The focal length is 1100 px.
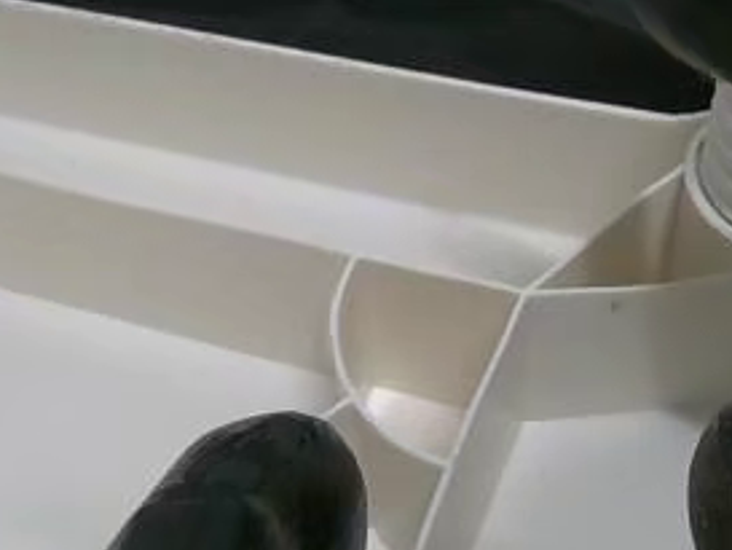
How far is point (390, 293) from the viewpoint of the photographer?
0.211m

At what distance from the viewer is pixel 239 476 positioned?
8.1cm

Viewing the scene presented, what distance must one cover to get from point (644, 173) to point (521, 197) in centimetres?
3.0

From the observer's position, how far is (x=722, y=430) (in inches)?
3.84

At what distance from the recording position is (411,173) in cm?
26.4

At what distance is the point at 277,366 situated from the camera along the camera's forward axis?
233mm

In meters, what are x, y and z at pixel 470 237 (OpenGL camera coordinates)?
(0.025, 0.008, -0.260)

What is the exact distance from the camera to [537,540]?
0.189 metres

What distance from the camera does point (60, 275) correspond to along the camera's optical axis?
24.6 centimetres

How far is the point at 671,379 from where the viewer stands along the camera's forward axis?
20.9 centimetres

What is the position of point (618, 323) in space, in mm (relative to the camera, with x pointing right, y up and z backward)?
(48, -9, -203)

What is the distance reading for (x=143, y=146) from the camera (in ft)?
0.949

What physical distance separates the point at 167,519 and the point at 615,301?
140 mm

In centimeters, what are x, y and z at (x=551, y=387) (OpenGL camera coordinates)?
(3.6, -2.2, -20.8)

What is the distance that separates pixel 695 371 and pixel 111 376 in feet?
0.395

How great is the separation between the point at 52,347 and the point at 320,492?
0.533ft
